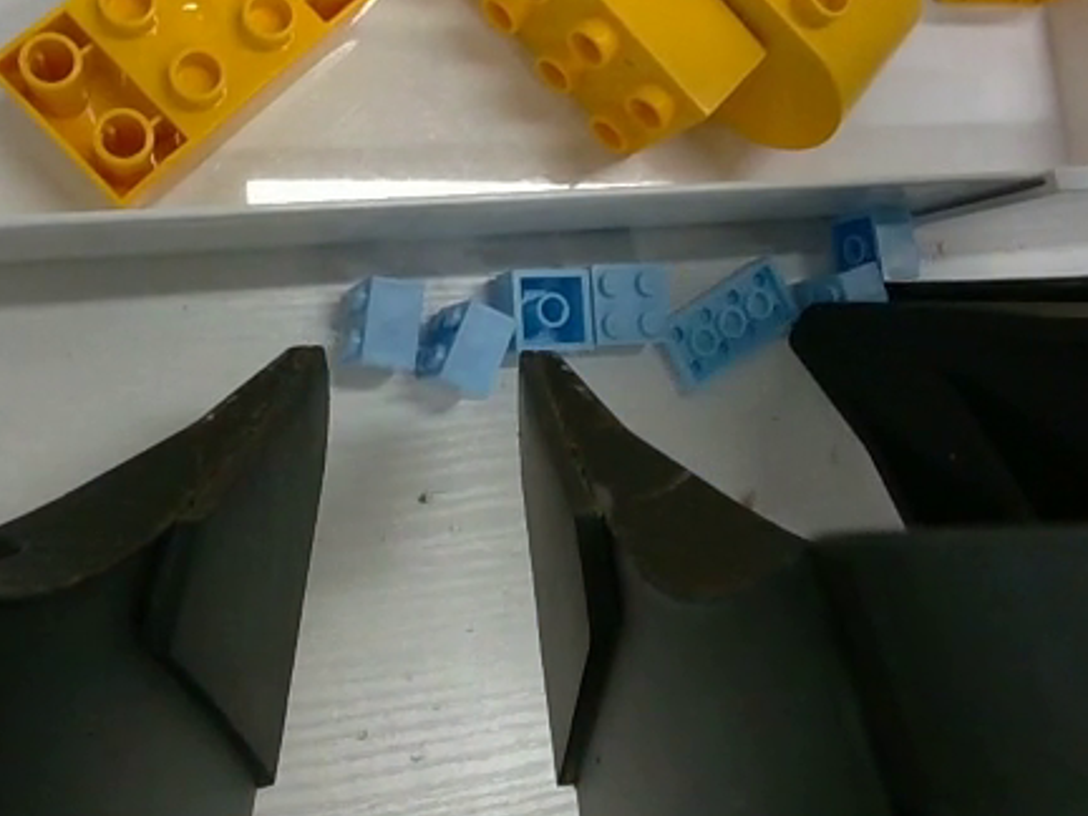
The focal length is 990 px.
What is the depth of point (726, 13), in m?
0.178
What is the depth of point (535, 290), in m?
0.193
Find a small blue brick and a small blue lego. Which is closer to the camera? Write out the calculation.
Small blue brick: at (746, 311), depth ≈ 20.8 cm
Small blue lego: at (464, 343), depth ≈ 17.7 cm
Compare the depths: 17.7 < 20.8
Closer: small blue lego
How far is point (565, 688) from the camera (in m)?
0.094
